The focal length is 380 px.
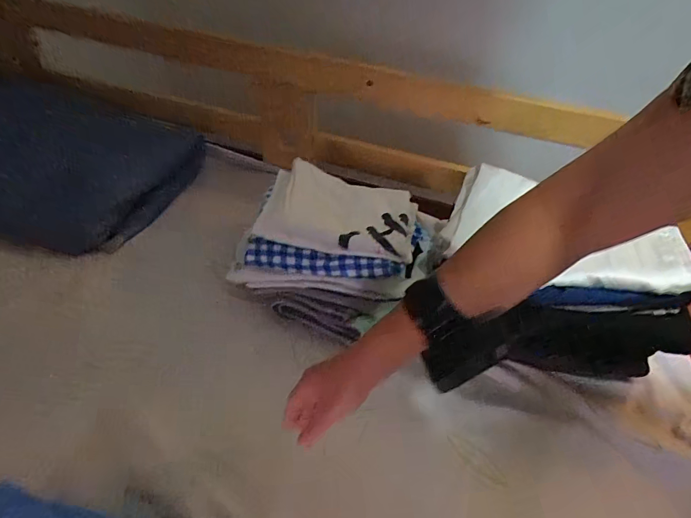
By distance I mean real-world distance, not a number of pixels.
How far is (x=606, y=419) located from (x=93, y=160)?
30.19 inches

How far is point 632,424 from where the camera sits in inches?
18.33

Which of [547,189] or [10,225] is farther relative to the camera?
[10,225]

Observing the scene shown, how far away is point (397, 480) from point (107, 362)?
39.1 centimetres

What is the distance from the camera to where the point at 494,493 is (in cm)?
43.1

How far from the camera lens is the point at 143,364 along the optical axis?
1.681 feet

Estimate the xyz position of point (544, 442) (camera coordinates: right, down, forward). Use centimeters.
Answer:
(24.0, 22.1, 46.2)

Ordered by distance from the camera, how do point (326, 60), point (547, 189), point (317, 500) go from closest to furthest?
point (547, 189) → point (317, 500) → point (326, 60)

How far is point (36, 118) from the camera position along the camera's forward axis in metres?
0.494

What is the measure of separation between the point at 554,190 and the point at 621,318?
0.882 feet

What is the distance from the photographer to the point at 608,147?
264 millimetres

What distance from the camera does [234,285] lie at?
0.586 m

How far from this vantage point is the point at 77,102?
1.607ft

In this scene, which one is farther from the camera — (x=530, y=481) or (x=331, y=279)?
(x=331, y=279)

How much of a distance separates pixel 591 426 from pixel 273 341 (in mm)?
418

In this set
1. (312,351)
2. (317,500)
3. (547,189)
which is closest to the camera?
(547,189)

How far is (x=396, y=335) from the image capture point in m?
0.337

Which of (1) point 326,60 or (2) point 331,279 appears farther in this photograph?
(2) point 331,279

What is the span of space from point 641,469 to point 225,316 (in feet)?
1.799

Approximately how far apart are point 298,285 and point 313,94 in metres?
0.285

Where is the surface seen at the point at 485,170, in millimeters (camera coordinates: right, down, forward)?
(195, -124, 537)

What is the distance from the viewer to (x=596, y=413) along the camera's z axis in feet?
1.568

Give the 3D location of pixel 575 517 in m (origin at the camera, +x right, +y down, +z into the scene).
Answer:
(0.247, 0.278, 0.413)
